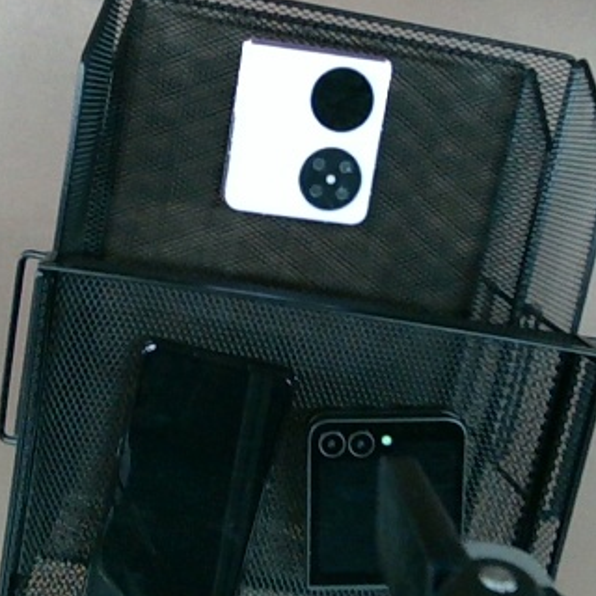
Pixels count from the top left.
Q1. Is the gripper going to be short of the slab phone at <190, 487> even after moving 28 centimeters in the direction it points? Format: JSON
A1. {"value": false}

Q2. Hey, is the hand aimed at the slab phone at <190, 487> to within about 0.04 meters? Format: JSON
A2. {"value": false}

